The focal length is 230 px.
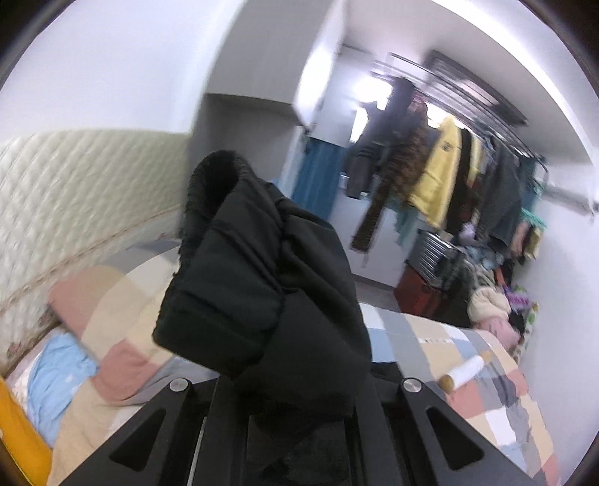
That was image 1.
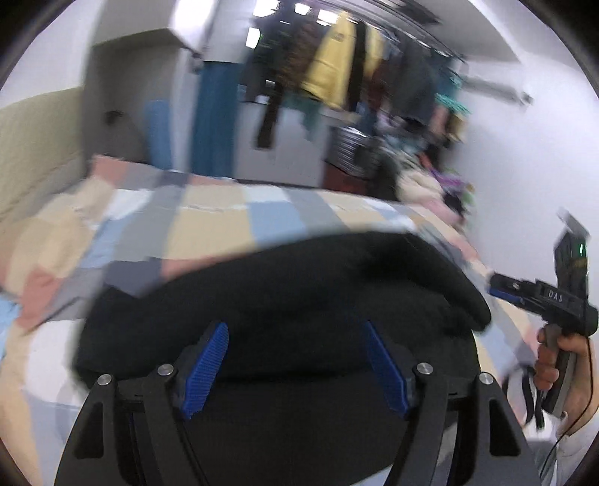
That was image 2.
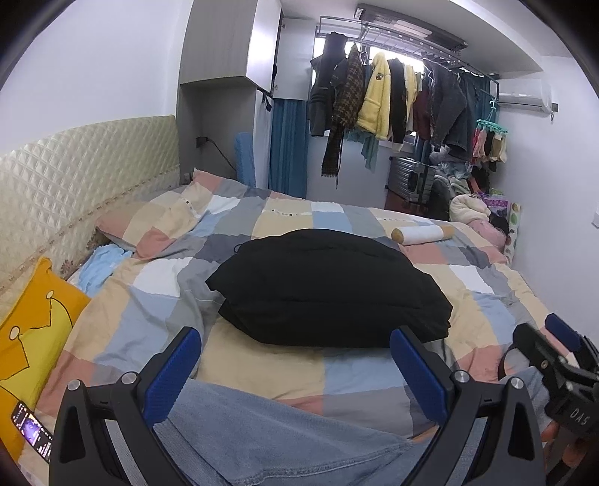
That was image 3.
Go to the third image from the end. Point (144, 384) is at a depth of 0.38 meters.
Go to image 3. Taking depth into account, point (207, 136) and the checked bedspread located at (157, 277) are 1.46 meters apart.
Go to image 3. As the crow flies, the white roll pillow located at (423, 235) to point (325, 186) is 1.89 meters.
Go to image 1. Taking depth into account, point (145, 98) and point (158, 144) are 0.23 meters apart.
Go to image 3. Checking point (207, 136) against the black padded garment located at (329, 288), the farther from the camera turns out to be point (207, 136).
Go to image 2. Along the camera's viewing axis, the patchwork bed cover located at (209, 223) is 0.66 meters out.
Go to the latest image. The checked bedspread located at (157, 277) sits 0.58 meters from the camera.
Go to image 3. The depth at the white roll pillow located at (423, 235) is 0.90 meters.
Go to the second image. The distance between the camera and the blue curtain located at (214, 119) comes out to 1.70 meters.
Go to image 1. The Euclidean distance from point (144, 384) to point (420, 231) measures 2.53 meters.
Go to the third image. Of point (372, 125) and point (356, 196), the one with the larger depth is point (356, 196).
